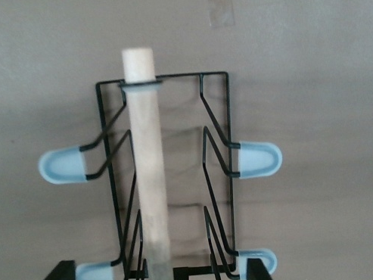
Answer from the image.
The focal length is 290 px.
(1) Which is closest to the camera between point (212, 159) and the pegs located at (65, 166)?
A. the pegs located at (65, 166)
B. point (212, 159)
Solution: A
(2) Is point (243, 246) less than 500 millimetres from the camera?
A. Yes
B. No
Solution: A
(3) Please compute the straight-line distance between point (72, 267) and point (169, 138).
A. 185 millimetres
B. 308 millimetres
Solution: A
